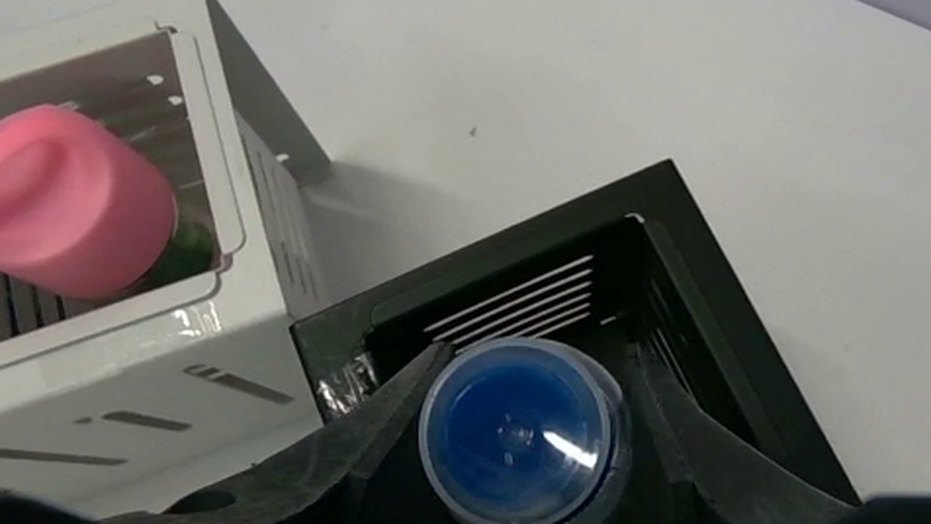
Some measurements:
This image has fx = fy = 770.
The side-to-side move that centers the gripper on the pink tube at <53, 204> is 11 cm left.
Along where the gripper points, the separation between its tips and the pink tube at <53, 204> is 4 cm.
Right now, the blue highlighter at <523, 436> is 4 cm from the gripper tips.
